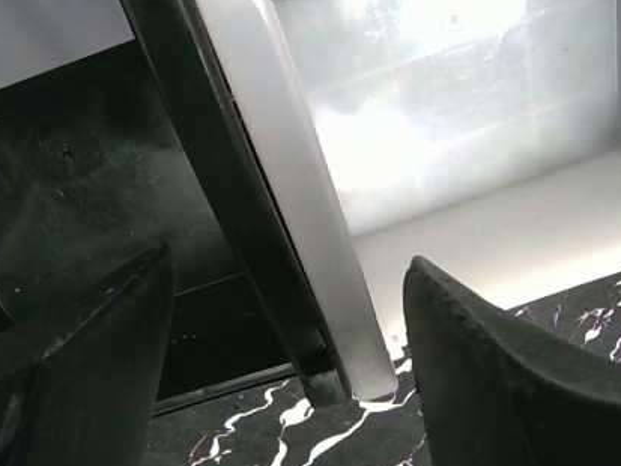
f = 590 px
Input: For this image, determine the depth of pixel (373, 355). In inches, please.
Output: 5.1 in from the camera.
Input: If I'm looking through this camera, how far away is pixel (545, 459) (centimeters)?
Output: Approximately 6.9 cm.
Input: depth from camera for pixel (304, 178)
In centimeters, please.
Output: Looks like 10.3 cm.
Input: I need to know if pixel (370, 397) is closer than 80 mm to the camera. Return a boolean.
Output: false
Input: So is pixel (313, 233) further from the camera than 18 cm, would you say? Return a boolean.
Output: false
